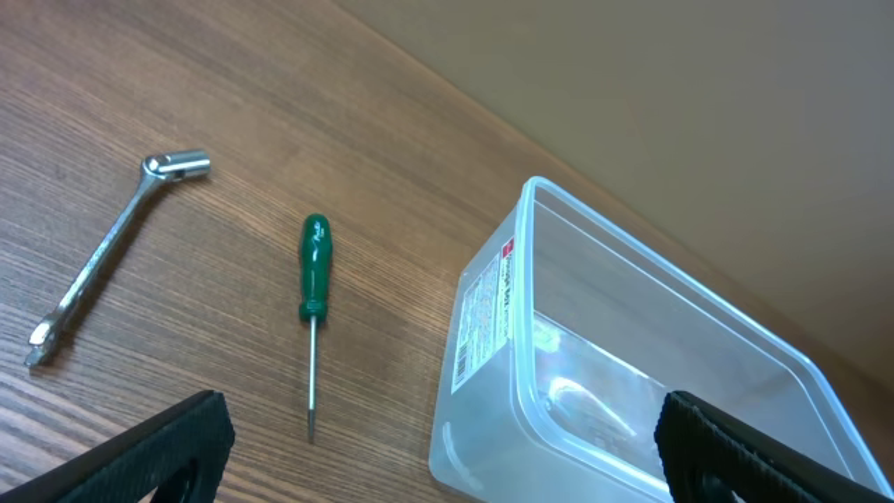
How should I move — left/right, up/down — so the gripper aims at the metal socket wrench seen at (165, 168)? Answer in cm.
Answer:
Left by 15.6 cm; up by 0.5 cm
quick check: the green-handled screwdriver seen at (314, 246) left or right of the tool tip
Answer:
Left
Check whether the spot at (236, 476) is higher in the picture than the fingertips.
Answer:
No
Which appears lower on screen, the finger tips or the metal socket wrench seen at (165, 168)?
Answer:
The finger tips
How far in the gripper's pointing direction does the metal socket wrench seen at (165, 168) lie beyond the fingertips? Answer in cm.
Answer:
17.3 cm
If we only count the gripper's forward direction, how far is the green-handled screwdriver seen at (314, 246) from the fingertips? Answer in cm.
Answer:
17.5 cm
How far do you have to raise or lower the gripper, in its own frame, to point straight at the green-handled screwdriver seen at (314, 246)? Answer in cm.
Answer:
Down by 4.4 cm
